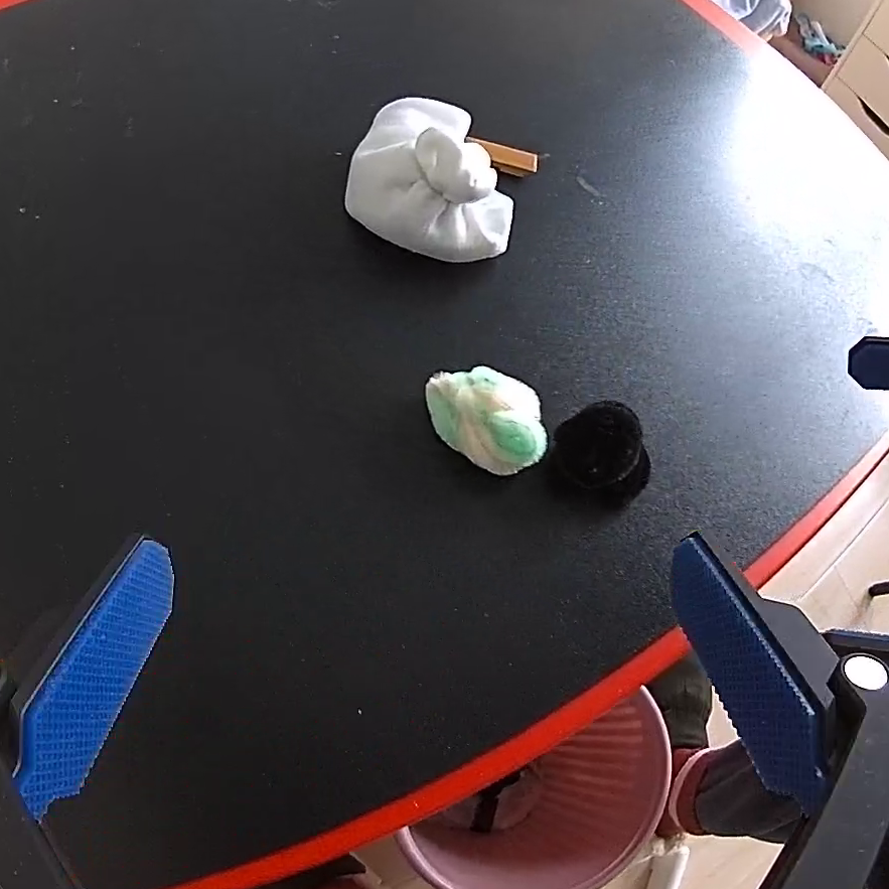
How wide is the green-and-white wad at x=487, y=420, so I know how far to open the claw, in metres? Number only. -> 0.030
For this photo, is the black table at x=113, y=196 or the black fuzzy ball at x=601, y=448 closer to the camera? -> black fuzzy ball
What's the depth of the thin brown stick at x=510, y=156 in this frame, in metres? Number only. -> 0.246
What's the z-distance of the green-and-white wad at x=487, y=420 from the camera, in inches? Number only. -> 6.6
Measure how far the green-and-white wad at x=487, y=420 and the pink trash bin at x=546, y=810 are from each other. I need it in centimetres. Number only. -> 51.0
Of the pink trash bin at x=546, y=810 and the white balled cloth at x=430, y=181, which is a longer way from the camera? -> pink trash bin
